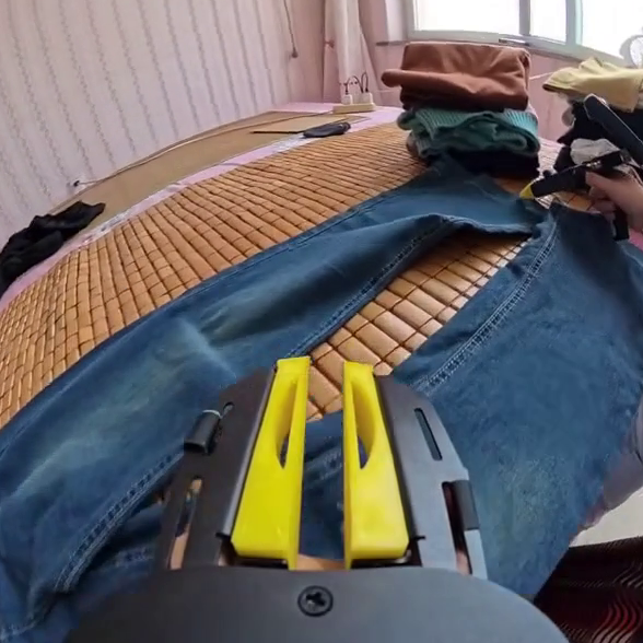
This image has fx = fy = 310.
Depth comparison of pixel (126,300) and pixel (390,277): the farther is pixel (126,300).
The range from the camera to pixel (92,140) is one thousand four hundred twenty-one millimetres.
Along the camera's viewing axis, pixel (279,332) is three hundred eighty-three millimetres out.
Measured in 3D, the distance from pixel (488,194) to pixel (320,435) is five hundred ninety millimetres.
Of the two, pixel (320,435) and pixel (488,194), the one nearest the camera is pixel (320,435).
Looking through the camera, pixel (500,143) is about five hundred ninety-two millimetres away.
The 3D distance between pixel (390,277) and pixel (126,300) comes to four hundred sixty-two millimetres.
